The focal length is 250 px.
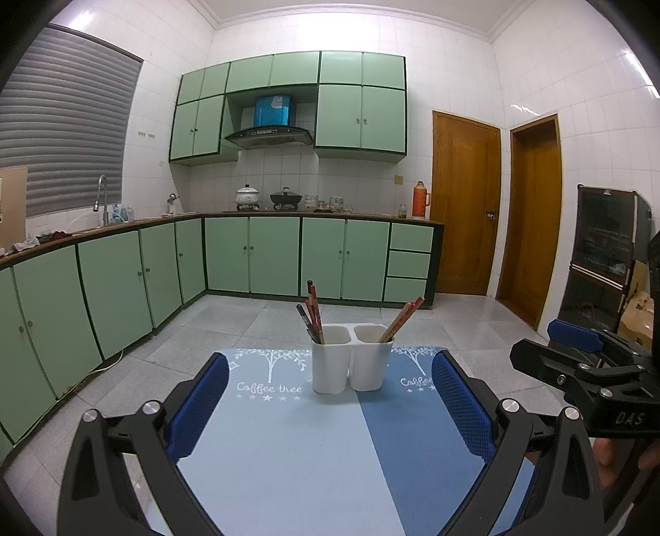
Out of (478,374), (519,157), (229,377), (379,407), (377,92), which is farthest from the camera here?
(519,157)

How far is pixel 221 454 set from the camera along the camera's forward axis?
0.293 meters

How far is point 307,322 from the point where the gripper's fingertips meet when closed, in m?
0.260

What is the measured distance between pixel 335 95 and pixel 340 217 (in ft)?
3.698

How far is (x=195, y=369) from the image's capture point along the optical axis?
1.207m

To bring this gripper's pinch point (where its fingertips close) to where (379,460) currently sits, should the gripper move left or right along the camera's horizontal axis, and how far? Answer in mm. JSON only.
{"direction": "right", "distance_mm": 76}

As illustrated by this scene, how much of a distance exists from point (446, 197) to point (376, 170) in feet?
2.664

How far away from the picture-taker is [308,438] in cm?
35.2

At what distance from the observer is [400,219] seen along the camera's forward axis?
1.972m

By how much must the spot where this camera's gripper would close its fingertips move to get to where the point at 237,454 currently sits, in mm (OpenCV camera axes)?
(-141, 232, 171)

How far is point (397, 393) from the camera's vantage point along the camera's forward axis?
465 mm

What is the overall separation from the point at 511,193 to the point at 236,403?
3.056m

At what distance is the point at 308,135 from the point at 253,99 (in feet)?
2.652

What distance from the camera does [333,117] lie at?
1.842 metres

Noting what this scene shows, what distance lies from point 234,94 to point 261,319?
7.001 ft

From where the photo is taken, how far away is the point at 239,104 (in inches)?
81.80

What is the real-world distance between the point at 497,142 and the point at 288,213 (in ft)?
8.277

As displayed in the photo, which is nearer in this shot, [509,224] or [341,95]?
[341,95]

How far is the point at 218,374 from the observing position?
0.103m

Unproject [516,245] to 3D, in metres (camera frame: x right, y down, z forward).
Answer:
(2.140, -0.400, 2.307)

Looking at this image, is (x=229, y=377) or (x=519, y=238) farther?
(x=519, y=238)

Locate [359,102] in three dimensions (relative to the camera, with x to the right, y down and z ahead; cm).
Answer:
(26.0, -154.3, 178.1)

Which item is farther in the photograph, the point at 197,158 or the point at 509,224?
the point at 509,224

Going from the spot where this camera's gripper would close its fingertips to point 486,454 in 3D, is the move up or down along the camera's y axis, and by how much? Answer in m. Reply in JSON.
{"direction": "down", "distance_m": 0.028}

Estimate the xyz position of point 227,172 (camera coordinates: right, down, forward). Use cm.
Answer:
(-113.2, -119.8, 245.4)

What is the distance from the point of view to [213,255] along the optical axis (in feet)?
7.169

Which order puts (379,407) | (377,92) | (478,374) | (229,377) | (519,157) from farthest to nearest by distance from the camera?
(519,157) → (377,92) → (478,374) → (229,377) → (379,407)
